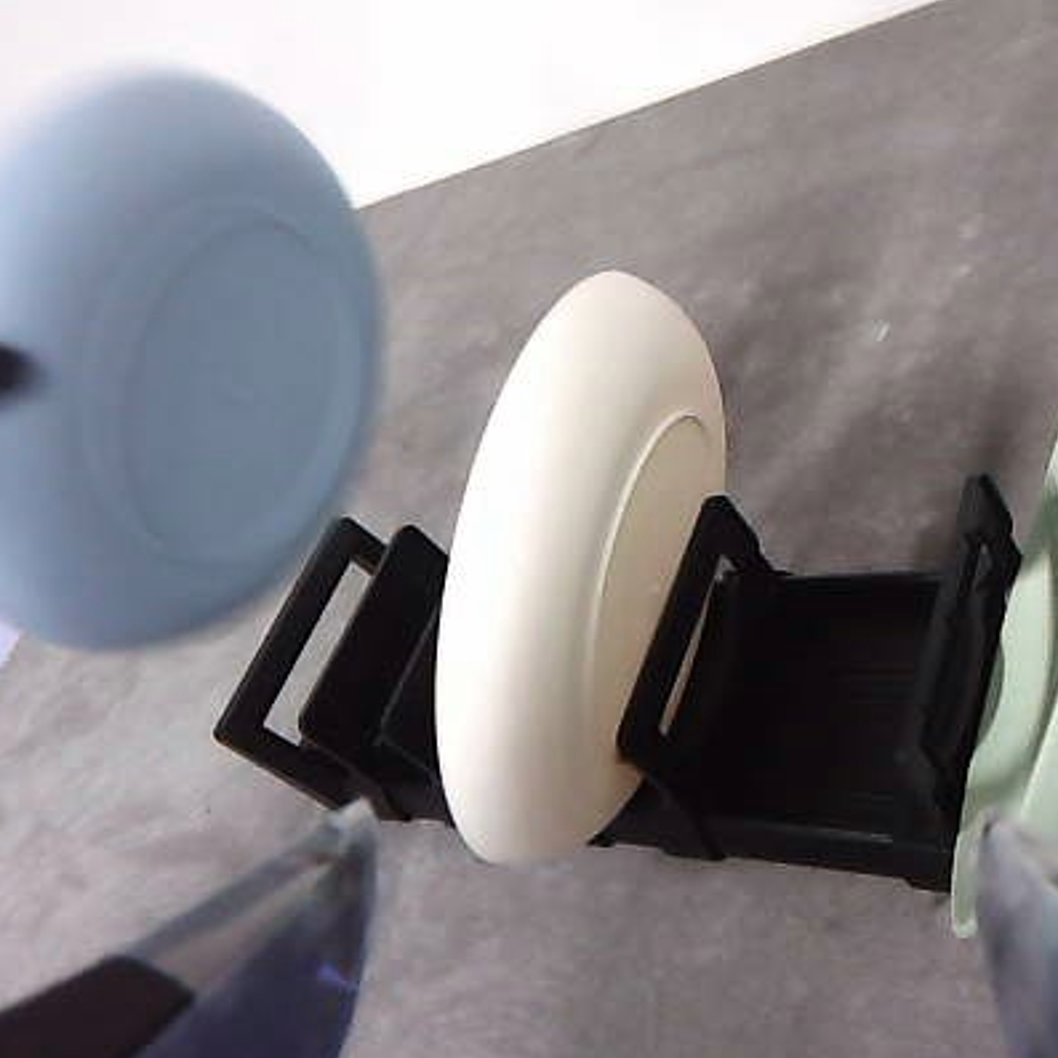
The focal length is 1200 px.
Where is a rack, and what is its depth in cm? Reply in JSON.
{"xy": [792, 726], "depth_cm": 45.1}
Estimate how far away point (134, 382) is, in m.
0.31
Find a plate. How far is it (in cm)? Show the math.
Location: (153, 393)
Edges: (128, 649), (170, 72)
Size in the image = √((170 − 128)² + (649 − 72)²) = 579 px
Real size ≈ 14.9 cm
Depth = focal length × real size ÷ size in the image = 1200 × 14.9 ÷ 579 = 30.9 cm
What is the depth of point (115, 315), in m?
0.30
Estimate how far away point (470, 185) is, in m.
0.91
